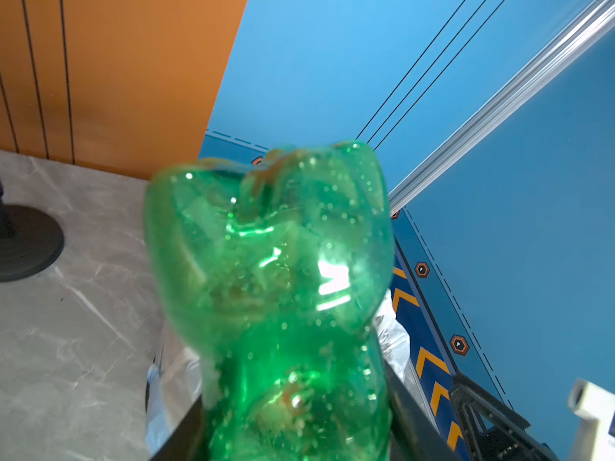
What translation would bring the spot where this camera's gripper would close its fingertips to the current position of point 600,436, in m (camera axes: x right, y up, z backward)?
(0.254, -0.117, -0.133)

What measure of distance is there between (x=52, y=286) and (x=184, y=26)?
0.40 m

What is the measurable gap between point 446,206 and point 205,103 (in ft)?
2.11

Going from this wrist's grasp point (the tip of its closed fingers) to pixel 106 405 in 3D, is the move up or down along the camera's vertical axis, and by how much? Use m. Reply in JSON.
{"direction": "down", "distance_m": 0.166}

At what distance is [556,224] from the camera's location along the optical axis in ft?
1.75

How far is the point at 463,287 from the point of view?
662 mm

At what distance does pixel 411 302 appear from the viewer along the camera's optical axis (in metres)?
0.77

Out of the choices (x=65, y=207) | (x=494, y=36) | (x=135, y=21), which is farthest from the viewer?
(x=494, y=36)

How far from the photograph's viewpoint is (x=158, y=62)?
39.0 centimetres

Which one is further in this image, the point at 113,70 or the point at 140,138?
the point at 140,138

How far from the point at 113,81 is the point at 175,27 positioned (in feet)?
0.42

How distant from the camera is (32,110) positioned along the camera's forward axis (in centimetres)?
39.9

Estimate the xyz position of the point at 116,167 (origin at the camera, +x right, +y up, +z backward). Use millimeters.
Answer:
(-382, 118, -513)

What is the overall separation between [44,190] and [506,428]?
0.69 metres

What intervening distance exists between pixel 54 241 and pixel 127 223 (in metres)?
0.10

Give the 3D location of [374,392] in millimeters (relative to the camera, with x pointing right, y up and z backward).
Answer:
(17, -40, -68)

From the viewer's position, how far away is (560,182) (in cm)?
53.5

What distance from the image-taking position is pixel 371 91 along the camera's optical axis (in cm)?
52.6

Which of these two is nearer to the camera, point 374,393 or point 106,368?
point 374,393

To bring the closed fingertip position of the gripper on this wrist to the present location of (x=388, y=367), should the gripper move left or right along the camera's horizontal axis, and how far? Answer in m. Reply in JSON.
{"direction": "right", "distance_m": 0.029}

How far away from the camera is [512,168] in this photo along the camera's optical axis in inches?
23.80

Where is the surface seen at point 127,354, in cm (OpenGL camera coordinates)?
(-26.5, -16.9, -38.0)

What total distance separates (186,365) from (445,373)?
704mm

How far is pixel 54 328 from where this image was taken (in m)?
0.35

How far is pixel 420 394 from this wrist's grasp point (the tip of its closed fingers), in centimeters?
74.5

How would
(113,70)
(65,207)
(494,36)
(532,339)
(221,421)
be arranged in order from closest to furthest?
(221,421), (113,70), (65,207), (494,36), (532,339)

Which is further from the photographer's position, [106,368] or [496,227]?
[496,227]
